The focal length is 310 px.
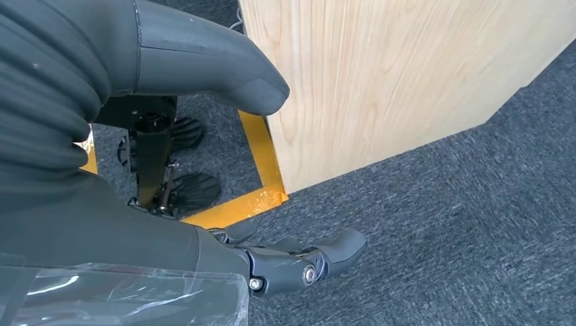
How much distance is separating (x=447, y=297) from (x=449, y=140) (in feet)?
1.358

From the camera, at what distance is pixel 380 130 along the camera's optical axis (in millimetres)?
648

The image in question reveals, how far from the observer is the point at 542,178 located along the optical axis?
0.796 m

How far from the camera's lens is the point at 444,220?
77.0 cm

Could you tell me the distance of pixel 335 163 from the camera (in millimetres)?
732

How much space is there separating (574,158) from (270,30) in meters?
0.948

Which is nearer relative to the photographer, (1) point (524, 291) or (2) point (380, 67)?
(2) point (380, 67)

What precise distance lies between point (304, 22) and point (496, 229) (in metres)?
0.736

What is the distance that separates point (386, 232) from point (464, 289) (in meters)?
0.214

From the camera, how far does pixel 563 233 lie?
0.738 meters

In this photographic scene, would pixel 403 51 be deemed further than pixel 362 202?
No

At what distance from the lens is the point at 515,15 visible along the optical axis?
43.7 centimetres

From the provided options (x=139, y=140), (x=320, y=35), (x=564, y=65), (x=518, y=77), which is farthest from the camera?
(x=564, y=65)

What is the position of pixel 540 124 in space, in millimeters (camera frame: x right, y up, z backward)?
(722, 106, -860)

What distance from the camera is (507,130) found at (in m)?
0.858

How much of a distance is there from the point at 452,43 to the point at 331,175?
1.426 ft

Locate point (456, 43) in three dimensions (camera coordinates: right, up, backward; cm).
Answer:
(25.1, 17.6, -44.8)

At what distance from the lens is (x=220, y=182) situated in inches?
33.13

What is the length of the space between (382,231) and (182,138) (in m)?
0.605

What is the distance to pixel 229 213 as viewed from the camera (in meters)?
0.805

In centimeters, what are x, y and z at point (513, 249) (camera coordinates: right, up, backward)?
(54.8, -21.3, -73.0)

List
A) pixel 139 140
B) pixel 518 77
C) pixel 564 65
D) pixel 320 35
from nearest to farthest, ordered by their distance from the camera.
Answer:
pixel 320 35 → pixel 139 140 → pixel 518 77 → pixel 564 65
